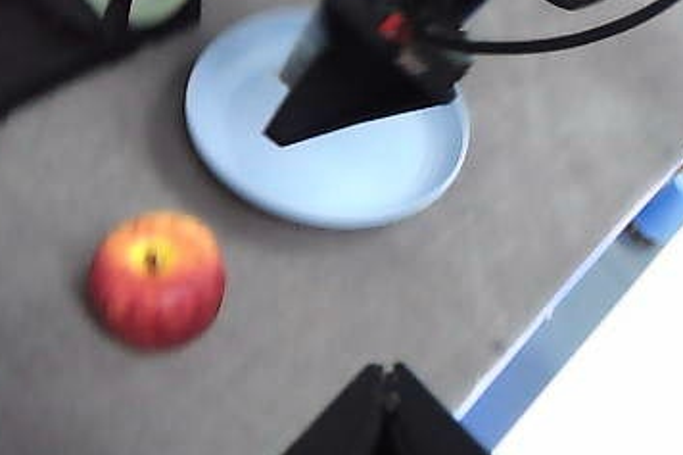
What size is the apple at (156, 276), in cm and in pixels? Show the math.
Actual span ≈ 8.3 cm
Opposite edges: (156, 212), (156, 350)
Span in pixels = 350 - 212 = 138 px
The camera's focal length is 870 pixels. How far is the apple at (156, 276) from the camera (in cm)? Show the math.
Distance = focal length × actual span / span in pixels = 870 × 8.3 / 138 = 52.3 cm
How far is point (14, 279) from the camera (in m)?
0.511
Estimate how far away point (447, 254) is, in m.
0.583
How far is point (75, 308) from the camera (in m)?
0.510
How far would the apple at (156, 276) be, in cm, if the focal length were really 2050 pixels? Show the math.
Distance = focal length × actual span / span in pixels = 2050 × 8.3 / 138 = 123.3 cm
